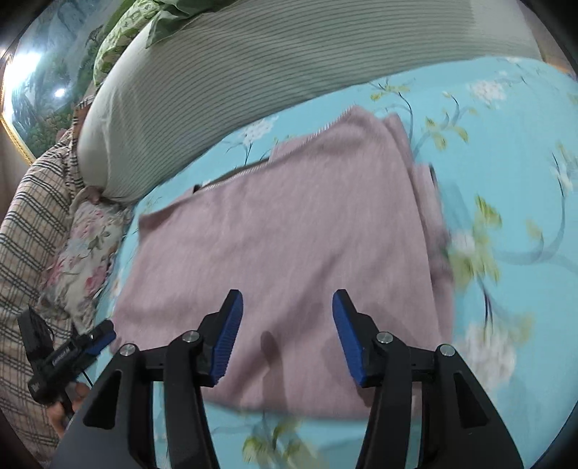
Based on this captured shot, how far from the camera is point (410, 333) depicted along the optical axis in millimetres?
111

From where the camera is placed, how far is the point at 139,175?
51.5 centimetres

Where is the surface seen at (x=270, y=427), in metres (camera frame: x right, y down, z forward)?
(-0.013, 0.154, 0.131)

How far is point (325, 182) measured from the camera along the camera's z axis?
0.742ft

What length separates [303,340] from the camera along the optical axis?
0.156m

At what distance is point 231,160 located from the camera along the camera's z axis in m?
0.391

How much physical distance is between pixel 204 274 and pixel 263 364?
13.3 centimetres

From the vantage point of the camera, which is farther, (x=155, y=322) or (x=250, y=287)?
(x=155, y=322)

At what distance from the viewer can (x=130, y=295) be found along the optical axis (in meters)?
0.289

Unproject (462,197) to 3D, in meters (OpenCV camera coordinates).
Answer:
(0.159, -0.036, 0.150)

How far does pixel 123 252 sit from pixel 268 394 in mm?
573

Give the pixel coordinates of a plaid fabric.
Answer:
(33, 217)

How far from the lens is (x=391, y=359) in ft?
0.209

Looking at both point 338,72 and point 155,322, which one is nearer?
point 155,322

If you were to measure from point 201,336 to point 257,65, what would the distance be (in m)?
0.443

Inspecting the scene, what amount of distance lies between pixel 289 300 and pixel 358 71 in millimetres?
416

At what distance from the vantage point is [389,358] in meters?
0.064

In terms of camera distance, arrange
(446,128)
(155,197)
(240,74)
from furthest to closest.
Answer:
1. (155,197)
2. (240,74)
3. (446,128)
